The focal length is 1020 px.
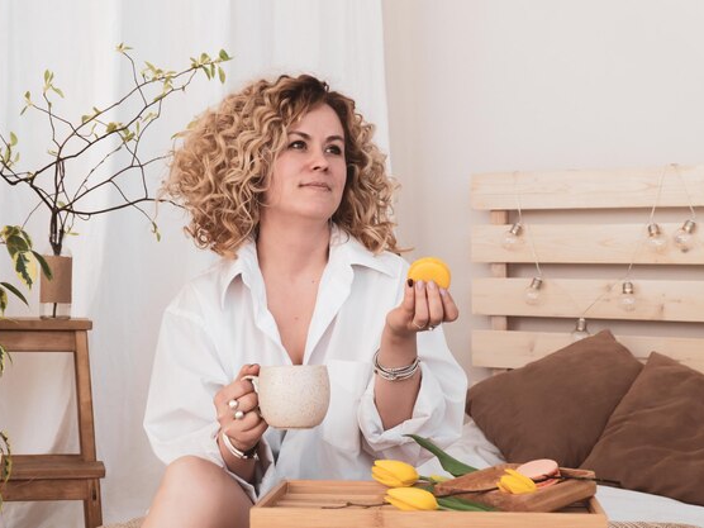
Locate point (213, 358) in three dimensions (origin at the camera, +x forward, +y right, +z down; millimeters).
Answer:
(1806, -245, 168)

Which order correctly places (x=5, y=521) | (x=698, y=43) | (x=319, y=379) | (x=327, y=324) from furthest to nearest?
(x=698, y=43) > (x=5, y=521) > (x=327, y=324) > (x=319, y=379)

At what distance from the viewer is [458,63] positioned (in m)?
3.34

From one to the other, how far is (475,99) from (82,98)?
145 cm

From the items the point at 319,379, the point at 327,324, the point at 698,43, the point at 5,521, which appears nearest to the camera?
the point at 319,379

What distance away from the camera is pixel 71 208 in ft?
7.09

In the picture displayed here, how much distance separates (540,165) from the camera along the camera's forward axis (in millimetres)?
3183

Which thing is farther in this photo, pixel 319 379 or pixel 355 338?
pixel 355 338

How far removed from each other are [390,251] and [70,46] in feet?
2.80

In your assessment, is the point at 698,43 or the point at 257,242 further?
the point at 698,43

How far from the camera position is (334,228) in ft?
6.48

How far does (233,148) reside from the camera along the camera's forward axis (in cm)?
198

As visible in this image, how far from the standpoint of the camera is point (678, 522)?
82.0 inches

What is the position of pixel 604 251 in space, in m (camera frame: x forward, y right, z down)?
(2.98, 0.73, -0.04)

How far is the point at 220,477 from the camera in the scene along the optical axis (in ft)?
4.91

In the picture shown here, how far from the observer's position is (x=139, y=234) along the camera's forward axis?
238 centimetres

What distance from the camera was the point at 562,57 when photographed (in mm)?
3166

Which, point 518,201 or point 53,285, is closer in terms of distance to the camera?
point 53,285

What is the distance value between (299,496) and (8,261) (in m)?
1.14

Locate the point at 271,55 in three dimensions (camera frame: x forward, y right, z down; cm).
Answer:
(277, -22, -57)

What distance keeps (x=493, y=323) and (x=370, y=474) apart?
144cm

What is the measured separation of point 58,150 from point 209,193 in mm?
366

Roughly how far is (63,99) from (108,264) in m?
0.38
